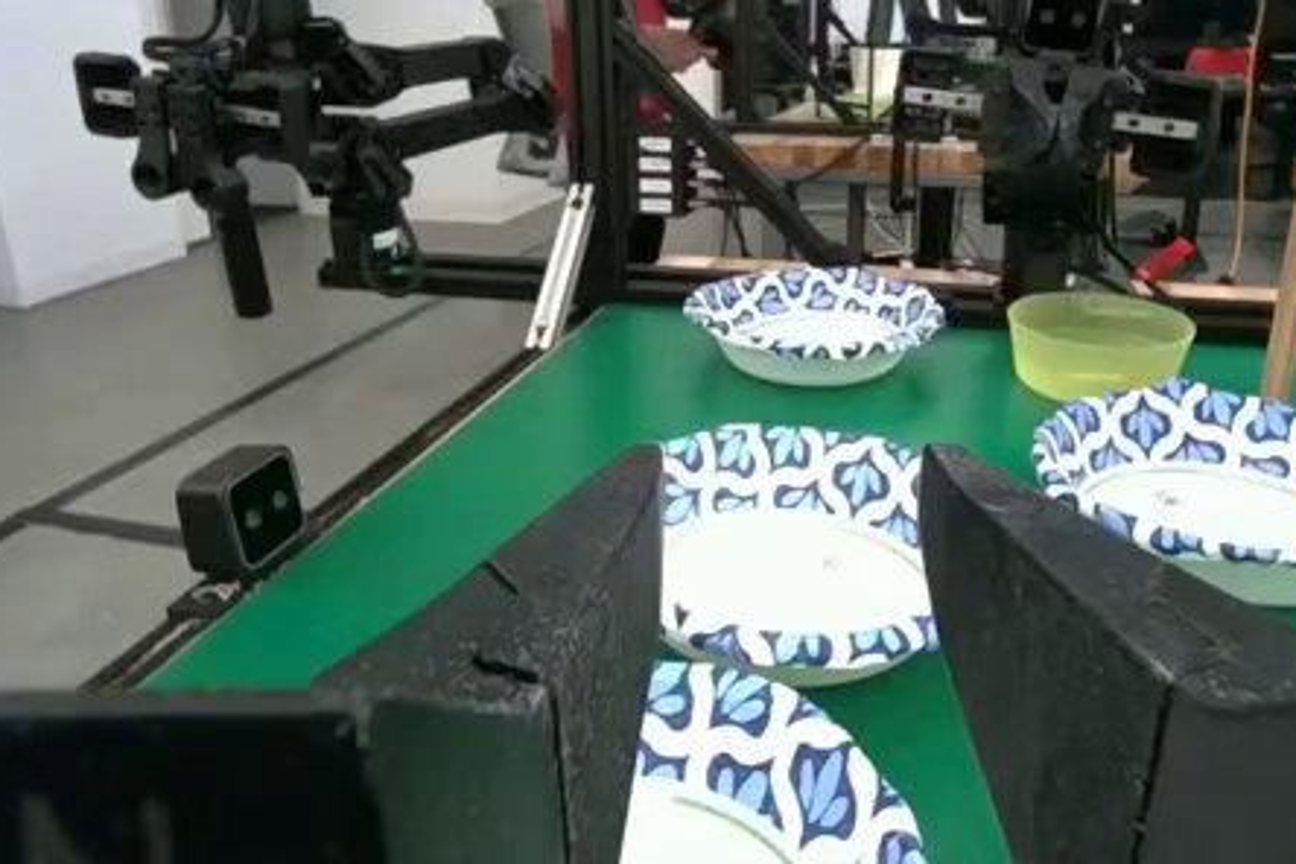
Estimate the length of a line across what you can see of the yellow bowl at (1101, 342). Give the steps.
Actual size ≈ 12.0 cm
Edges: (1013, 353), (1195, 330)
Apparent size = √((1195 - 1013)² + (353 - 330)²) = 183 px
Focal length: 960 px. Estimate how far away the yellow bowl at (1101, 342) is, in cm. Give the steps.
Distance from the camera = focal length × actual size / apparent size = 960 × 12.0 / 183 = 63.0 cm
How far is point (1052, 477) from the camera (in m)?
0.475
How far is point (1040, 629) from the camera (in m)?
0.078
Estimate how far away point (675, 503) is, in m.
0.462
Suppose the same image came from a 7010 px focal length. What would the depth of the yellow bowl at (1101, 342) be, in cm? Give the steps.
Distance from the camera = focal length × actual size / apparent size = 7010 × 12.0 / 183 = 459.7 cm
